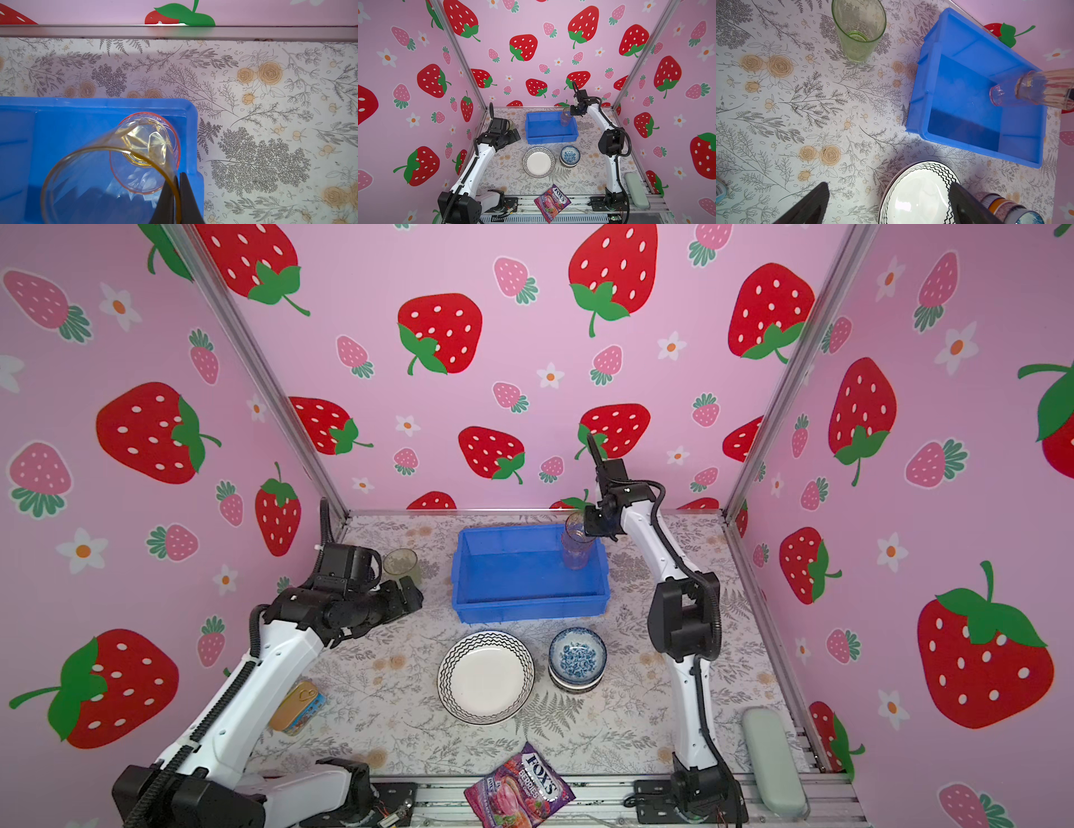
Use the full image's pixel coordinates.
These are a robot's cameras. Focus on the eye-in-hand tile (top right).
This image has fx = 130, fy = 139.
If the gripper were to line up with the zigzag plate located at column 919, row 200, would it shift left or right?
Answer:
Right
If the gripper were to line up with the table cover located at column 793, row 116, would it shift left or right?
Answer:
Left
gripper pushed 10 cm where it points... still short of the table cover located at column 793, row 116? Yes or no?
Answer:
Yes
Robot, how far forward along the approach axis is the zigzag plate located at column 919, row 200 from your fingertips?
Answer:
0.121 m
